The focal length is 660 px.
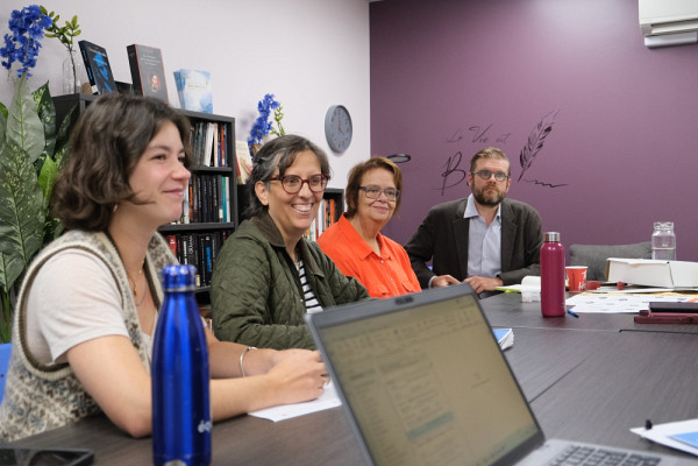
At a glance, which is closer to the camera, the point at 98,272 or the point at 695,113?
the point at 98,272

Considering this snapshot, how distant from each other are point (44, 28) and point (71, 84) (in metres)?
0.28

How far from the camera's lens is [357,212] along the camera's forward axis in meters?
2.89

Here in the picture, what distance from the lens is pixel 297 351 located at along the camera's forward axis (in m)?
1.31

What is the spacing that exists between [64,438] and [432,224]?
2995 mm

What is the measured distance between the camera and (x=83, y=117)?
130 cm

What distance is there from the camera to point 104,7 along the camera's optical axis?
10.5ft

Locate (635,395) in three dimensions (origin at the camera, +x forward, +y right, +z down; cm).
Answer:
(117, 51, 29)

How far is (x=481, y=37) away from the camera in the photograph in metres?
5.01

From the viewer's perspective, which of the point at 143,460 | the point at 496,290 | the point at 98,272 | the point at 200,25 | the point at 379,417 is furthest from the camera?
the point at 200,25

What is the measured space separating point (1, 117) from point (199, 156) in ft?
3.34

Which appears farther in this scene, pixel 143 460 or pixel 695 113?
pixel 695 113

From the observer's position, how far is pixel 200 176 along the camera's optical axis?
11.2 feet

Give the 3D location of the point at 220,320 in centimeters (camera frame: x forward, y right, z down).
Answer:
(164, -32, 22)

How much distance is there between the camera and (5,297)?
2516 millimetres

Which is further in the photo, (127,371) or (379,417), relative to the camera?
(127,371)

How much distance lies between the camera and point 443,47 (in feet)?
16.9

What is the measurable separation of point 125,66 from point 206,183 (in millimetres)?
697

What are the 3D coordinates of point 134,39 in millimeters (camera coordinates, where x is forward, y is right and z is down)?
(3363, -1093, -986)

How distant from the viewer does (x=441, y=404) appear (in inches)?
28.2

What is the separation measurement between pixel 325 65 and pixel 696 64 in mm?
2523

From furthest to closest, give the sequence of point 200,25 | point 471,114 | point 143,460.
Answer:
1. point 471,114
2. point 200,25
3. point 143,460

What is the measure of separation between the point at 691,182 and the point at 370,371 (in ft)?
14.2
